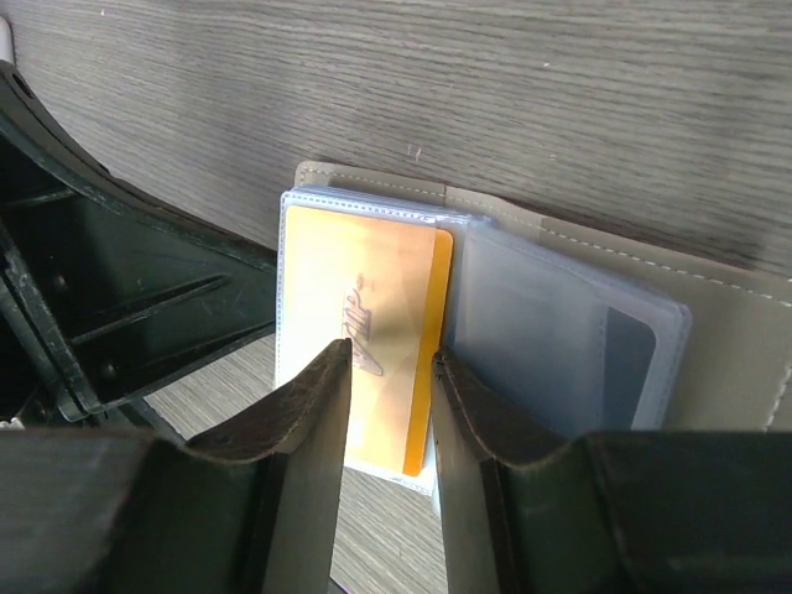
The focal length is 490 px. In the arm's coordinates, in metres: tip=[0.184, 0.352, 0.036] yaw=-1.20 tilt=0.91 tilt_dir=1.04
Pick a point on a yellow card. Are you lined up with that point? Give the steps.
Yellow card: at (364, 279)
Where the gripper would land if it went straight down: (390, 354)
Gap right in the image: about -0.007 m
Gap up in the image: about 0.022 m
Image right, in the arm's axes = (cos(yaw), sin(yaw)) = (cos(-1.20), sin(-1.20)) = (0.362, -0.932)
Image up, in the arm's axes = (-sin(yaw), cos(yaw)) = (0.932, 0.362)
Move = gap right * image right + gap up * image up = -0.007 * (0.362, -0.932) + 0.022 * (0.932, 0.362) = (0.018, 0.014) m
Goal = tip + move = (0.184, 0.352) + (0.018, 0.014) = (0.202, 0.366) m
Distance to move = sqrt(0.018^2 + 0.014^2) = 0.023 m
Lined up (within 0.02 m)? 0.023 >= 0.02, so no
